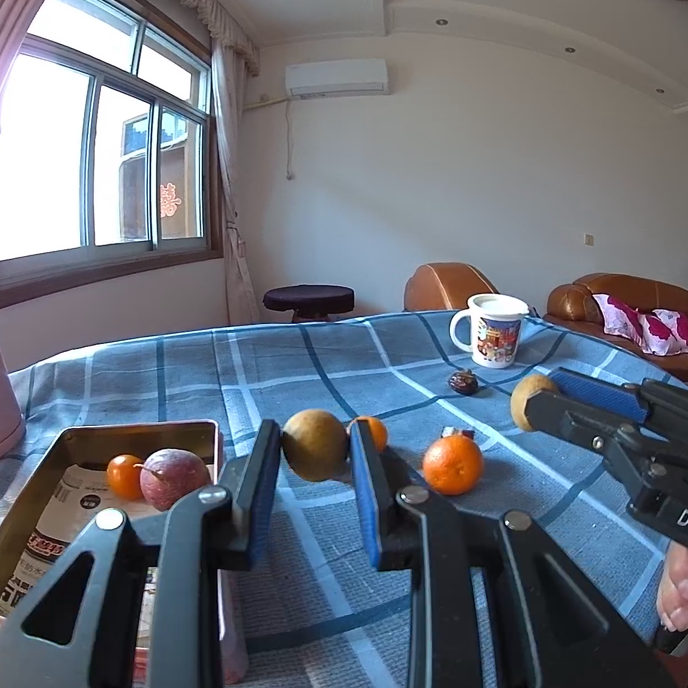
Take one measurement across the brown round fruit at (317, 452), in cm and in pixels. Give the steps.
True size ~ 2.6 cm
Edges: (303, 410), (326, 479)
Size in pixels = sqrt((326 - 303)**2 + (479 - 410)**2) = 73 px
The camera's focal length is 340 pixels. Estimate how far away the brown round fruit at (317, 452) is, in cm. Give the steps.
Depth = focal length * true size / size in pixels = 340 * 2.6 / 73 = 12.1 cm
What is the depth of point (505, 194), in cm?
213.8
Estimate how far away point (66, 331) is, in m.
1.074
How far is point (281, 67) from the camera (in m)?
2.147
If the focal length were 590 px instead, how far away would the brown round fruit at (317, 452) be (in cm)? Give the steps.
Depth = focal length * true size / size in pixels = 590 * 2.6 / 73 = 21.0 cm
